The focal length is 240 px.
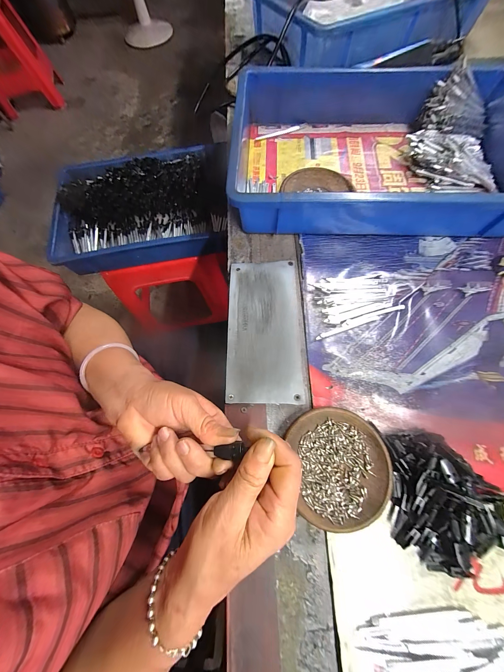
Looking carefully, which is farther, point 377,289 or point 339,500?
point 377,289

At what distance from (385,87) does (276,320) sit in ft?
1.450

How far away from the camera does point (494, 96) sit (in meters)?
0.382

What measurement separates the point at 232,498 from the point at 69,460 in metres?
0.181

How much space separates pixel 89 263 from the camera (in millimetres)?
521

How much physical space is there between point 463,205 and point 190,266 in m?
0.505

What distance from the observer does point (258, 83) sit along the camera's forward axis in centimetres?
39.1

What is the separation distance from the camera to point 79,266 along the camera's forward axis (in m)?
0.528

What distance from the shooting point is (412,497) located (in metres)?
0.243

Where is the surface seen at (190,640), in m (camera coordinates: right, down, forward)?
(-0.044, 0.221, 0.171)

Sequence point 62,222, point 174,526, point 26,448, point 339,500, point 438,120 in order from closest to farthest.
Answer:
point 26,448 < point 339,500 < point 174,526 < point 438,120 < point 62,222

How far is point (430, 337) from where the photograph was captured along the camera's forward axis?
0.309 meters

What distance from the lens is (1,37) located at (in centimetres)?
116.9

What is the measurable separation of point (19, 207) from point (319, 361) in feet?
6.320

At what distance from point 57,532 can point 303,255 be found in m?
0.401

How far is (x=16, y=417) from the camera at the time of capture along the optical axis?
20.6cm

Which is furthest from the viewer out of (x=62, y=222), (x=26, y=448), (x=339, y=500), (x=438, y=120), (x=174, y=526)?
(x=62, y=222)

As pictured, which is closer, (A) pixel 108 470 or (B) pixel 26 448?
(B) pixel 26 448

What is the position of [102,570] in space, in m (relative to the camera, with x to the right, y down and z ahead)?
(-0.121, 0.189, 0.190)

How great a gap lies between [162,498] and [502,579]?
0.364 m

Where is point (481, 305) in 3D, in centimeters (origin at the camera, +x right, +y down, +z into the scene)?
(31.3, -4.2, 32.1)

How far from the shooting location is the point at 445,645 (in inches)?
8.30

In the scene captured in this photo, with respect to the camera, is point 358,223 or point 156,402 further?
point 358,223
